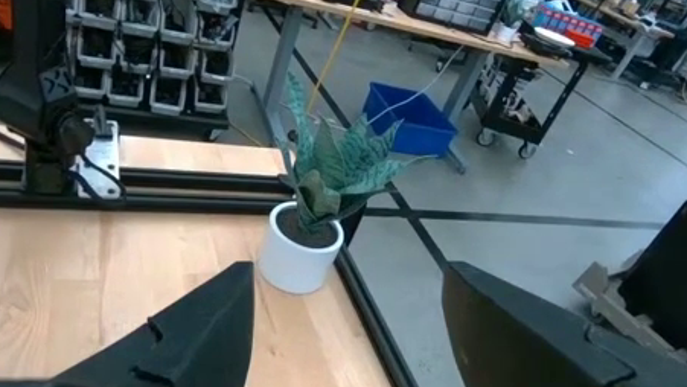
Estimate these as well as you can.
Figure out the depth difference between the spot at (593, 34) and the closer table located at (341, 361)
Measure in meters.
2.48 m
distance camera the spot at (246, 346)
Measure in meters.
0.09 m
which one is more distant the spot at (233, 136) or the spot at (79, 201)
The spot at (233, 136)
